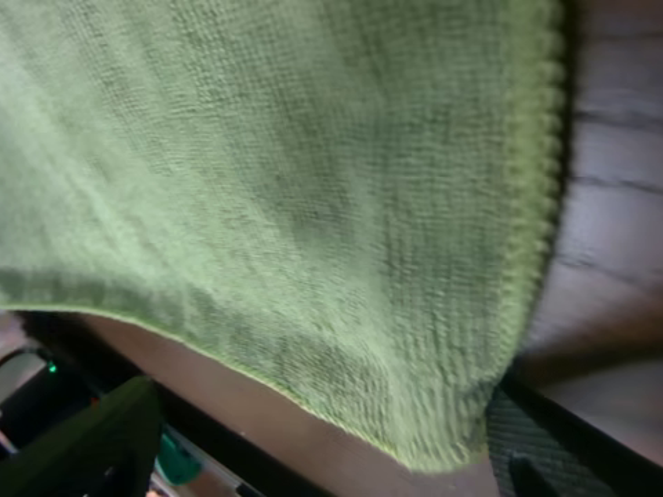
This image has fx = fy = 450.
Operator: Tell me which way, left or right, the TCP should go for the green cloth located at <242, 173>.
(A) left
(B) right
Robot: A
